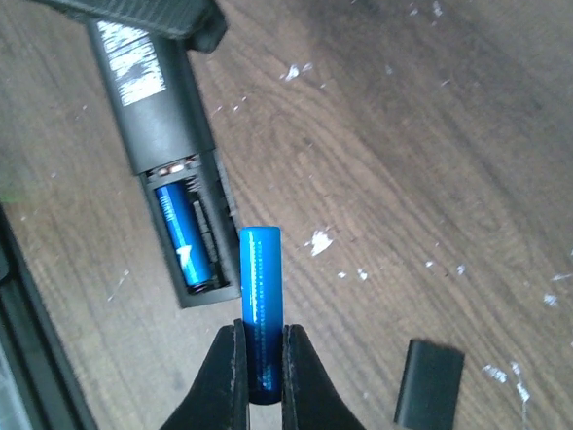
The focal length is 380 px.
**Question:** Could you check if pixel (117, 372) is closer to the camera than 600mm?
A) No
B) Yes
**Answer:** B) Yes

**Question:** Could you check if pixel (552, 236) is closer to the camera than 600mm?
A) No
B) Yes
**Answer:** B) Yes

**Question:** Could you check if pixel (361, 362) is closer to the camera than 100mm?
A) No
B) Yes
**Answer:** A) No

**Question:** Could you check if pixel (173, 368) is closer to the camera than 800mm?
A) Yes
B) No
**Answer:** A) Yes

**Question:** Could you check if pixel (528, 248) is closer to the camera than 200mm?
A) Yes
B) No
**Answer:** B) No

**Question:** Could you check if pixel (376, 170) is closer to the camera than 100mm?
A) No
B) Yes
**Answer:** A) No

